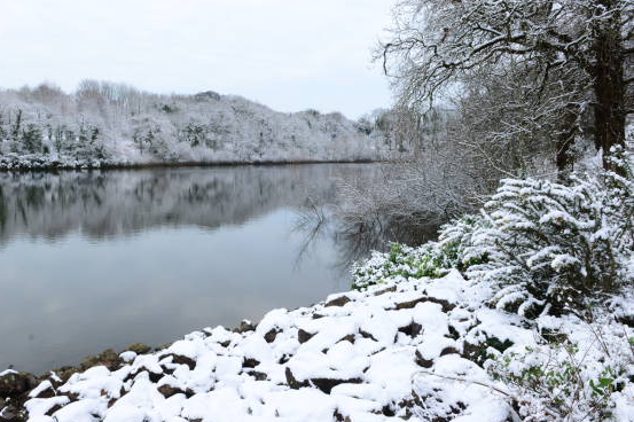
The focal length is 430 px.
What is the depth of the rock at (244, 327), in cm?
656.6
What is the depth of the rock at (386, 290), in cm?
560.5
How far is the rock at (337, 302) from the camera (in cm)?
569.9
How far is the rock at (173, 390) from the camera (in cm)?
417.6
